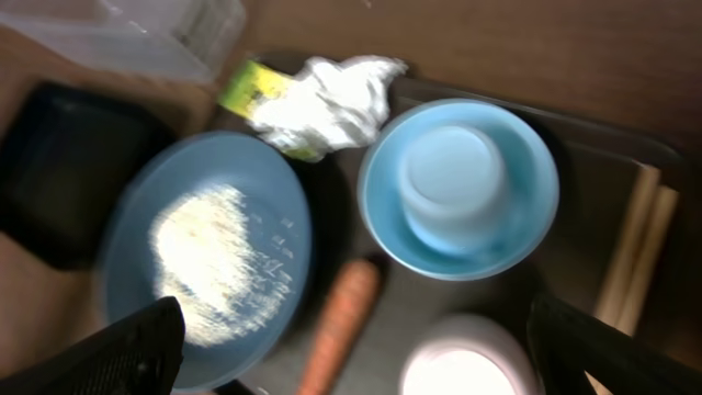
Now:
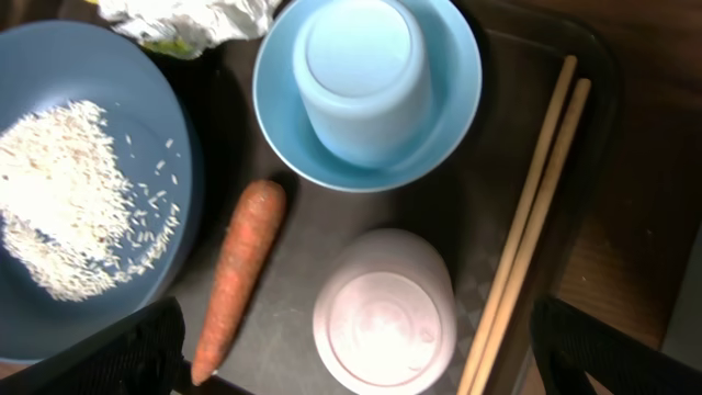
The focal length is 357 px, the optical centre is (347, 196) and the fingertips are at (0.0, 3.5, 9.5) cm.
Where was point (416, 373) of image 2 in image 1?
out of view
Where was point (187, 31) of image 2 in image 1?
[315, 142]
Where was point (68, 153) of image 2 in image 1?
[216, 226]
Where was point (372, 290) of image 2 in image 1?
[453, 365]
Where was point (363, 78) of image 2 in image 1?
[453, 189]
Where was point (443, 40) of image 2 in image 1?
[523, 153]
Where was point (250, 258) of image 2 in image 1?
[347, 327]
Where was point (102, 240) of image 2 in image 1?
[229, 299]
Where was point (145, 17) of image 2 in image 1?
[287, 132]
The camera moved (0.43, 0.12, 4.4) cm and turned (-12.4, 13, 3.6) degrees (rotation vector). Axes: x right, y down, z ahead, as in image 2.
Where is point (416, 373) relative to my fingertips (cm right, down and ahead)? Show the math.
Match in image 1: out of view, so can't triangulate
Depth by eye ≈ 13.2 cm
Right of the camera = (x - centre x) * depth / focal length = (416 - 347) * 13.2 / 357 = 2.6 cm
Down from the camera = (y - centre y) * depth / focal length = (373 - 196) * 13.2 / 357 = 6.5 cm
From the fingertips = (right, down, depth) - fingertips = (2.6, 6.5, 13.2) - (0.0, 3.5, 9.5) = (2.6, 3.0, 3.7) cm
Between the fingers? no
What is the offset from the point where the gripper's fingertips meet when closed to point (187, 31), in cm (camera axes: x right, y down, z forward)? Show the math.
Match in image 1: (315, 142)
Lens distortion: small
With the camera's turn undone = (315, 142) rotated by (12.4, -13, -3.6) degrees = (219, 59)
Shift in x = 219 - 187 = 32 px
Pixels from centre = 219 - 347 = -128 px
Depth = (focal length * move right - pixels from centre * move ahead) / shift = (357 * 0.43 - (-128) * 4.4) / 32 = (153.51 - (-563.2)) / 32 = 716.71 / 32 = 22.4 cm
Right of the camera ≈ -10.2 cm
Down from the camera ≈ -10.4 cm
From the fingertips = (right, down, depth) - fingertips = (-10.2, -10.4, 22.4) - (0.0, 3.5, 9.5) = (-10.2, -13.9, 12.9) cm
Between the fingers? no
